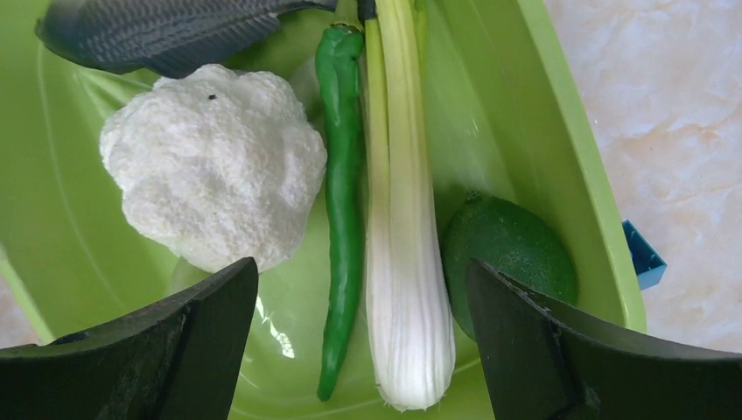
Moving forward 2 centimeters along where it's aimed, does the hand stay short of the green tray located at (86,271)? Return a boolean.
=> True
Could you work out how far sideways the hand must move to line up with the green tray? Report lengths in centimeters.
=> Left: 16.7 centimeters.
